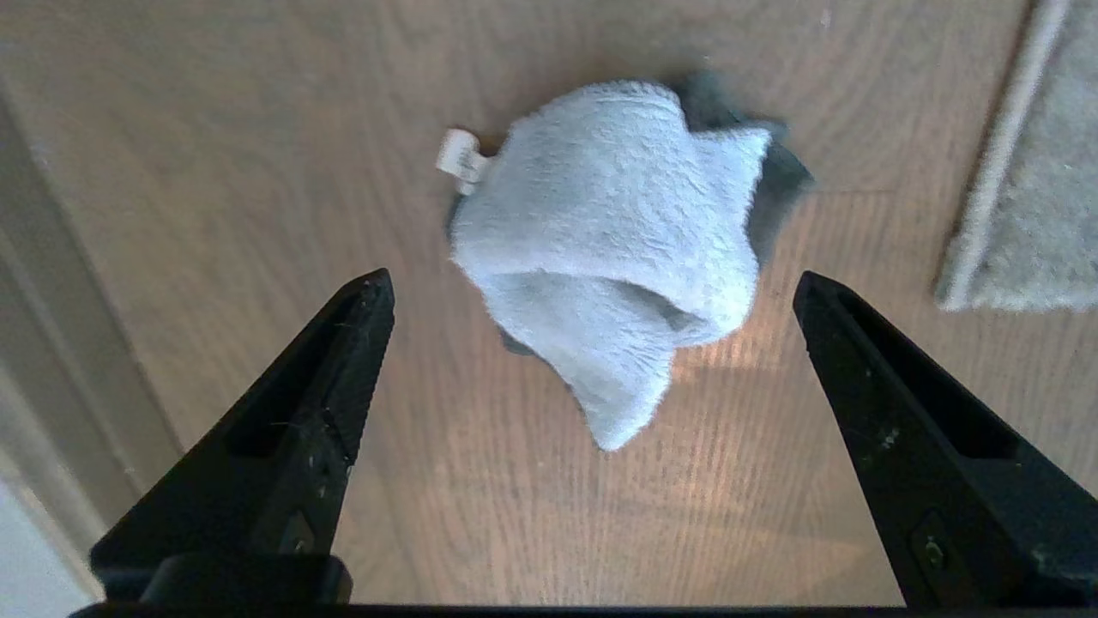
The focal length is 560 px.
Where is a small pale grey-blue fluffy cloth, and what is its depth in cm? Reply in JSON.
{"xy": [604, 254], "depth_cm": 16.4}
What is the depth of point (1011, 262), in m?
0.237
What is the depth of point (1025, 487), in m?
0.068
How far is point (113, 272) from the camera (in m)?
0.258
